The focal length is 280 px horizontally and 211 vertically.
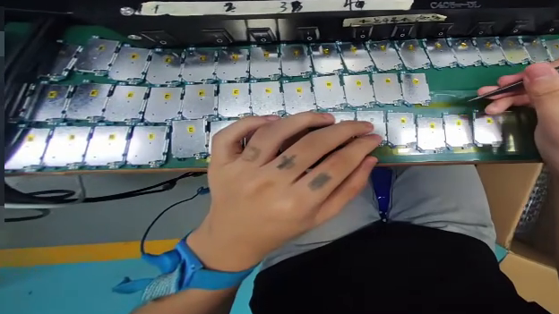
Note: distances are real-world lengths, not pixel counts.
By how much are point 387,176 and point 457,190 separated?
0.534 ft

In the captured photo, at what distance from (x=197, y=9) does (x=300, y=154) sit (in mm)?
129

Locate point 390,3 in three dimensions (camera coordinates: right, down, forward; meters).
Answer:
(0.064, -0.129, 0.147)

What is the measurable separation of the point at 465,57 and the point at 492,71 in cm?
2.9

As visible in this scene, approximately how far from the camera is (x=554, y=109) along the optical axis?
0.120 meters

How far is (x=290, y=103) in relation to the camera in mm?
211

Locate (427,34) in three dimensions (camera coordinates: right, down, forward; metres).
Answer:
(0.116, -0.133, 0.189)

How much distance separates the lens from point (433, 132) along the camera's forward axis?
191 millimetres

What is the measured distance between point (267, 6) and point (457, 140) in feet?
0.595

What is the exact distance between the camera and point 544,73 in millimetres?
114

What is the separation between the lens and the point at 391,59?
0.642 feet

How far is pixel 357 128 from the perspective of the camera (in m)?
0.183

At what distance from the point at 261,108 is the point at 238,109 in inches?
0.60

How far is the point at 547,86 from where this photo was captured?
0.382 feet

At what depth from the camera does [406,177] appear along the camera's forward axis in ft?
1.531

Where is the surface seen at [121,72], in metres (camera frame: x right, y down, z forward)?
(-0.108, -0.082, 0.235)

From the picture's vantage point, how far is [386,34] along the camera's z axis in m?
0.194
